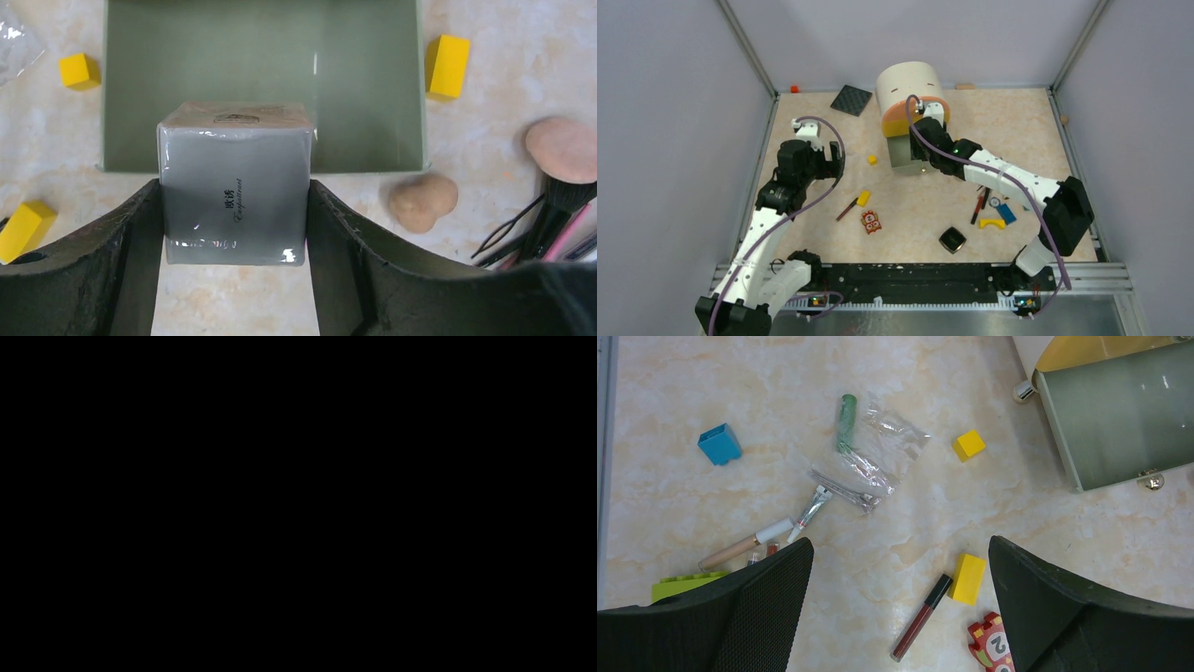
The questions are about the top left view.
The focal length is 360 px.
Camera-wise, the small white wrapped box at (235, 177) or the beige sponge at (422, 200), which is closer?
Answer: Pretty sure it's the small white wrapped box.
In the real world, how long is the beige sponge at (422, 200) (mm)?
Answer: Around 54 millimeters, longest side.
